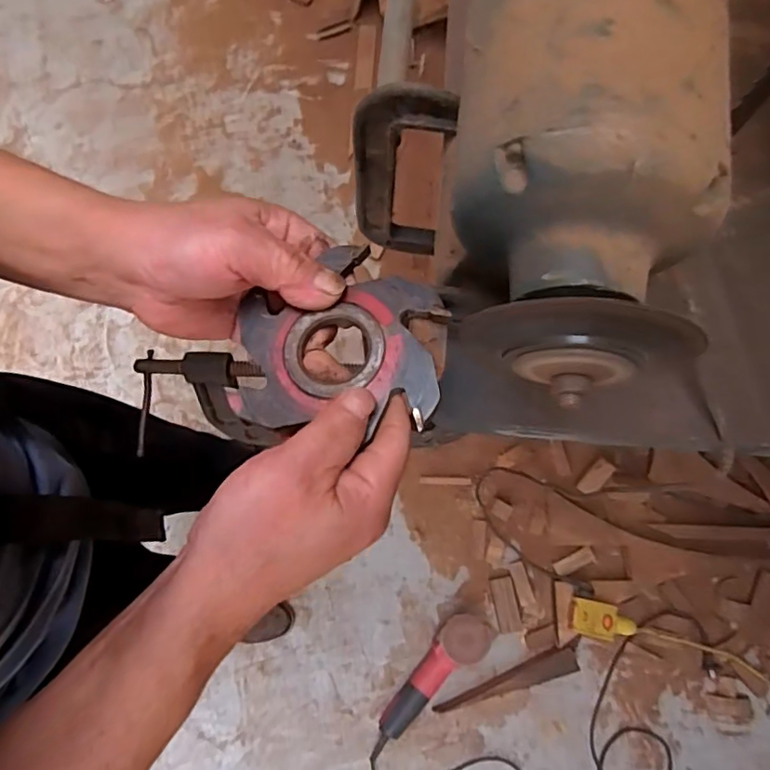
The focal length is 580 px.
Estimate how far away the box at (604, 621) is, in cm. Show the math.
Endpoints: (570, 614), (637, 628)
Physical span ≈ 13.4 cm
Span in pixels = sqrt((637 - 570)^2 + (628 - 614)^2) = 68 px
Depth = focal length * physical span / span in pixels = 580 * 13.4 / 68 = 114.3 cm
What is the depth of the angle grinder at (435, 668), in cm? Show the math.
Endpoints: (480, 617), (389, 739)
Physical span ≈ 29.9 cm
Span in pixels = sqrt((480 - 389)^2 + (739 - 617)^2) = 152 px
Depth = focal length * physical span / span in pixels = 580 * 29.9 / 152 = 114.1 cm
